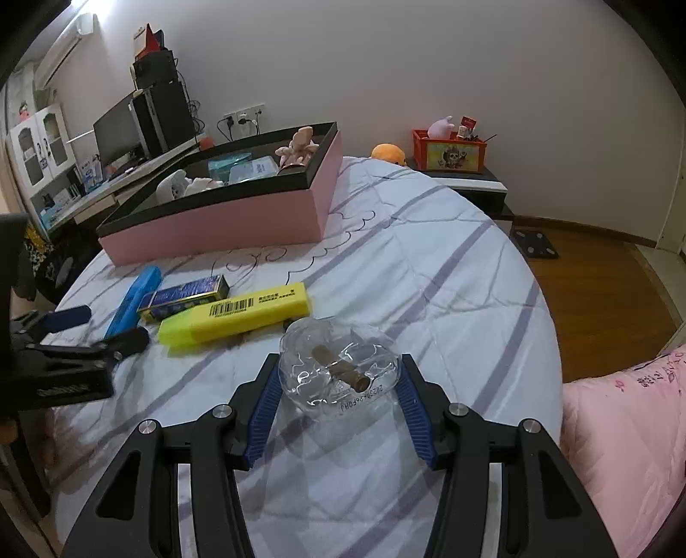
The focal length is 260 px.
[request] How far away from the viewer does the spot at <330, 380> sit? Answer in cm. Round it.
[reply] 11cm from the camera.
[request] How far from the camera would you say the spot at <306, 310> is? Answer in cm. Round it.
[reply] I'd estimate 15cm.
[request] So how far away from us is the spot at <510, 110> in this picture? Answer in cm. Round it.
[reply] Depth: 89cm.
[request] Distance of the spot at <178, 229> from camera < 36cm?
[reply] Yes
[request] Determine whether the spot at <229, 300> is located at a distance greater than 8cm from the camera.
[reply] Yes
